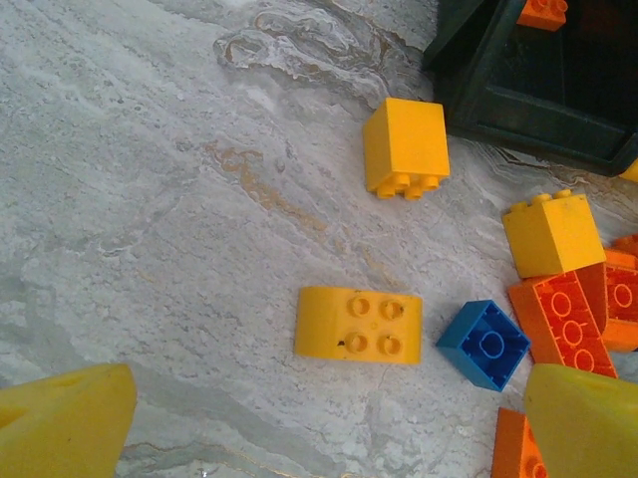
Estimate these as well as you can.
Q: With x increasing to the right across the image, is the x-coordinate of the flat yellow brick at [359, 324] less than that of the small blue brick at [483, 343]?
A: yes
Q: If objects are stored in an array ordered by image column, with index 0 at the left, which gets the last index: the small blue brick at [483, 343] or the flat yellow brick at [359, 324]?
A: the small blue brick
